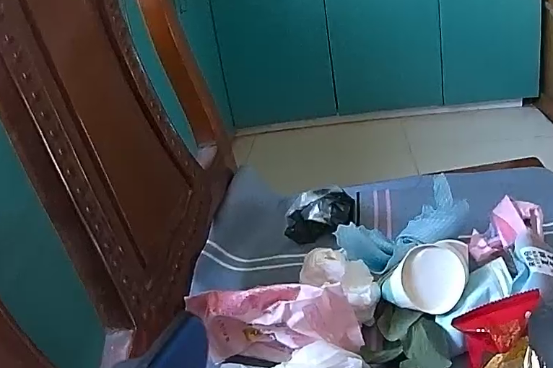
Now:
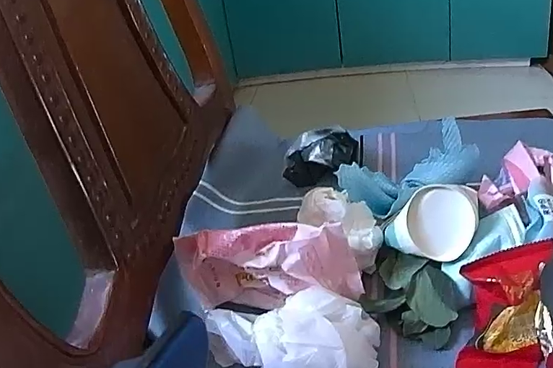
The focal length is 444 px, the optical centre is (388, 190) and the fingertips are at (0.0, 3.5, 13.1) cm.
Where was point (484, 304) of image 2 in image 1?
[476, 352]
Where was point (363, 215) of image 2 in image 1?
[361, 273]
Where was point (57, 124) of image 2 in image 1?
[74, 195]
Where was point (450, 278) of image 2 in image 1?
[444, 329]
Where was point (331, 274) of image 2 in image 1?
[333, 329]
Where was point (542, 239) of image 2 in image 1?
[528, 289]
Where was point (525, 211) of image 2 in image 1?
[512, 263]
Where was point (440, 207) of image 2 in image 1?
[432, 264]
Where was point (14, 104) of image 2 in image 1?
[35, 178]
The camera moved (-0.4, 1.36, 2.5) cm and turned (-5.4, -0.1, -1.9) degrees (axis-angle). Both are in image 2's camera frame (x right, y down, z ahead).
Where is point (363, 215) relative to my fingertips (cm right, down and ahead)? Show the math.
In image 1: (361, 273)
Lens distortion: too large to triangulate
Estimated depth ≈ 32.9 cm
Right of the camera = (x - centre x) · depth / focal length = (363 - 388) · 32.9 / 444 = -1.9 cm
Down from the camera = (y - centre y) · depth / focal length = (215 - 190) · 32.9 / 444 = 1.9 cm
From the fingertips = (right, down, depth) - fingertips = (-1.9, 1.9, 32.9) - (0.0, 3.5, 13.1) = (-1.9, -1.6, 19.8) cm
Between the fingers? no
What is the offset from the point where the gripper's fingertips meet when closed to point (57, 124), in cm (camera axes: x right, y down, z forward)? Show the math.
In image 1: (74, 195)
Lens distortion: too large to triangulate
Estimated depth ≈ 19.8 cm
Right of the camera ≈ -18.7 cm
Down from the camera ≈ -3.8 cm
From the fingertips = (right, down, depth) - fingertips = (-18.7, -3.8, 19.8) - (0.0, 3.5, 13.1) = (-18.7, -7.3, 6.7) cm
Between the fingers? no
